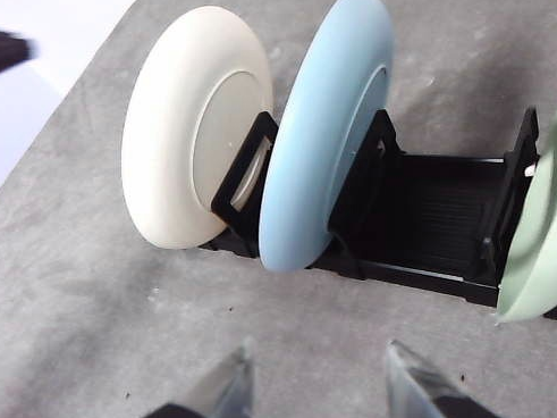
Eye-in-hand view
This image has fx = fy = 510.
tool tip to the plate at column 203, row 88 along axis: 27cm
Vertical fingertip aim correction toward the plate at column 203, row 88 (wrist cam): up
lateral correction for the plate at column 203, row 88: left
